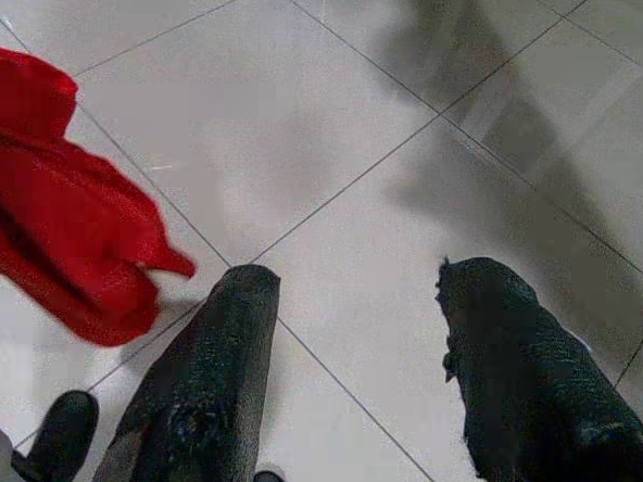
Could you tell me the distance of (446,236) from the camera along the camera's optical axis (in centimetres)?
80.6

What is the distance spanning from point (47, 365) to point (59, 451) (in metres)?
0.120

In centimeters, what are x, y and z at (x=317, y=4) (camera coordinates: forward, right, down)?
(100.2, -0.8, -54.8)

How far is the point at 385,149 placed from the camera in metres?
0.861

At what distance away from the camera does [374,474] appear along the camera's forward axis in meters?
0.605

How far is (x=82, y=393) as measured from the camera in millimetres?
608

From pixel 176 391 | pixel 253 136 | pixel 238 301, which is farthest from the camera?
pixel 253 136

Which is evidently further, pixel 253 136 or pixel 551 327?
pixel 253 136

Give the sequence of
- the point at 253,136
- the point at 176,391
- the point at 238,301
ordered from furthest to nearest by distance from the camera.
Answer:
1. the point at 253,136
2. the point at 238,301
3. the point at 176,391

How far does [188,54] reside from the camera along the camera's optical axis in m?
0.910

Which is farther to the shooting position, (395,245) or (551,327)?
(395,245)

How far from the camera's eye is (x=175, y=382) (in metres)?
0.061

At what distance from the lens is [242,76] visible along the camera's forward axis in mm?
896

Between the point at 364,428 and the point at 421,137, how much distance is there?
22.33 inches

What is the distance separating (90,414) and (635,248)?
3.205 ft

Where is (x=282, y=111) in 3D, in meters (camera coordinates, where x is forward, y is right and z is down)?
(0.872, -0.076, -0.260)

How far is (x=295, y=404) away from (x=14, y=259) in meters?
0.441

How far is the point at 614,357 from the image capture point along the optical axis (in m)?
0.743

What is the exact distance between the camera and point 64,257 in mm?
325

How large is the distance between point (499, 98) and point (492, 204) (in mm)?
274

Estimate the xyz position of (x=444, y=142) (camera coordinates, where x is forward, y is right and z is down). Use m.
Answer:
(0.889, 0.254, -0.202)

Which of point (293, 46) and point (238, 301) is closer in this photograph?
point (238, 301)

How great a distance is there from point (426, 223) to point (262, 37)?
1.784ft
